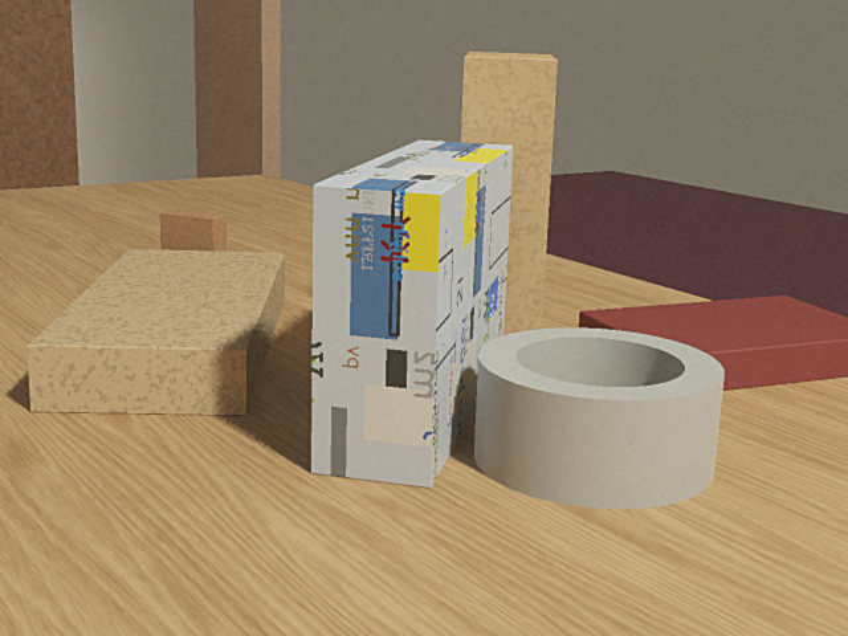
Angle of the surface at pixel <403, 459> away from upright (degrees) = 0
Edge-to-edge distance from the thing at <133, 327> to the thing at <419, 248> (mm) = 54
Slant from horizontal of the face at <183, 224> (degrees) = 90
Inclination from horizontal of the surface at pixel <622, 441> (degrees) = 90
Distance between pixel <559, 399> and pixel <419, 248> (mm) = 85
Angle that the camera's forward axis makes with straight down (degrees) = 75
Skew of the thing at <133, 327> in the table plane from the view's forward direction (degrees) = 3
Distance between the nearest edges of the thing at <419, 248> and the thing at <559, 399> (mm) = 9
